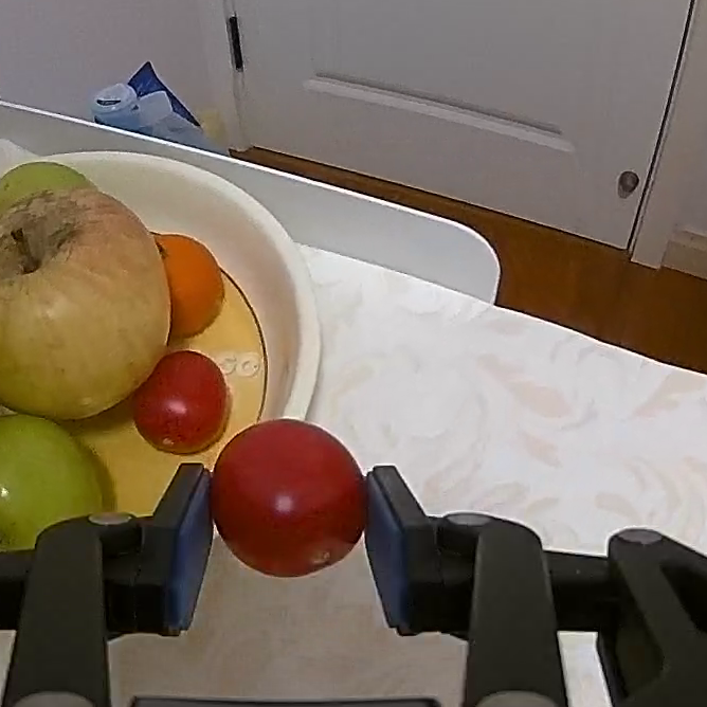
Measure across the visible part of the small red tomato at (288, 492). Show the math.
Real size ~ 2.9 cm
Edges: (288, 419), (288, 577)
Size in pixels = 577 - 419 = 158 px
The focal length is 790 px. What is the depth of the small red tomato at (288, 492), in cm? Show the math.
Distance = focal length * real size / size in pixels = 790 * 2.9 / 158 = 14.5 cm
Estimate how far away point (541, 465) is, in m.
0.254
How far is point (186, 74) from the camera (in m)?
1.397
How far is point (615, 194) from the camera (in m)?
1.248
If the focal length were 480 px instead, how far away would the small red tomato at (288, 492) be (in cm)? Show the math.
Distance = focal length * real size / size in pixels = 480 * 2.9 / 158 = 8.8 cm
